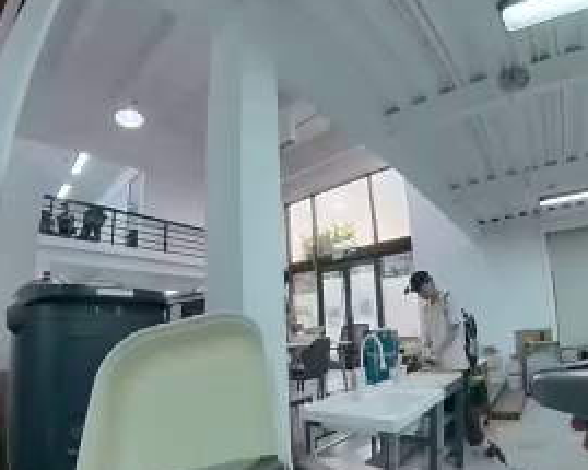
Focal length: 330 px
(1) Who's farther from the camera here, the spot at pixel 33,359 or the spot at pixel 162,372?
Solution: I'd go with the spot at pixel 33,359.
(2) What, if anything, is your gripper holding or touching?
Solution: Nothing that can be clearly seen
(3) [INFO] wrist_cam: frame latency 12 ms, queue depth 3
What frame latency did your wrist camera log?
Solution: The logged frame latency was 12 ms.
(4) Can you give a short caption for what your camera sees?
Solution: Person working at a table in a bright, high-ceilinged room
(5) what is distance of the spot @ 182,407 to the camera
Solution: Approximately 12 centimeters.
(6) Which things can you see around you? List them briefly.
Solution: Dark bin, pale rounded panel, white pillar, sink with faucet, person in cap, chairs, windows, railing, ceiling lights
